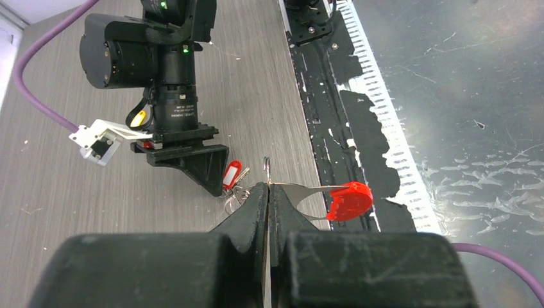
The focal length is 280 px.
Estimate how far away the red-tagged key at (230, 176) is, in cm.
42.9
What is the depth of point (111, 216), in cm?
46.9
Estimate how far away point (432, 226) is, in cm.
33.6
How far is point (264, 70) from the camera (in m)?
0.49
